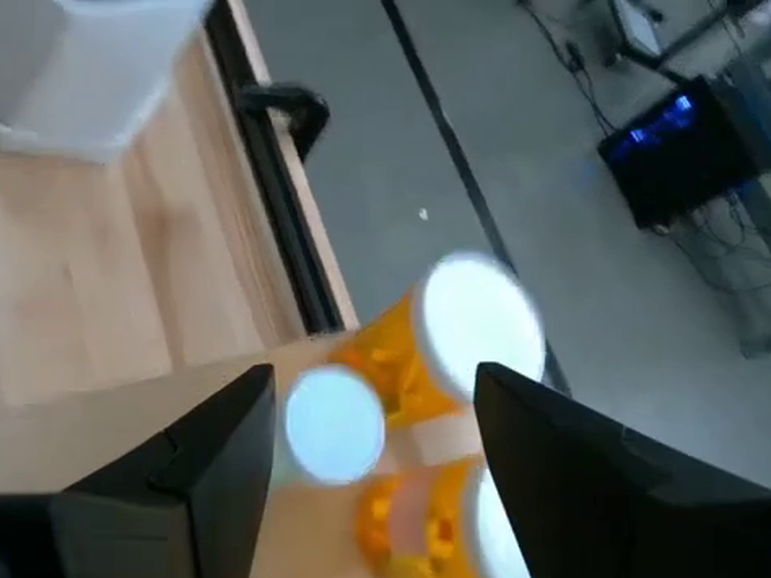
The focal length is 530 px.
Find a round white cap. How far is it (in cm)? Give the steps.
Pixel: (332, 407)
Edges: (334, 365), (334, 484)
Apparent span = 484 − 365 = 119 px
Physical span ≈ 2.7 cm
Depth = focal length × physical span / apparent span = 530 × 2.7 / 119 = 12.0 cm
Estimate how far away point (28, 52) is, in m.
0.25
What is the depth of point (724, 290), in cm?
246.2
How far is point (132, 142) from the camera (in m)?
0.36
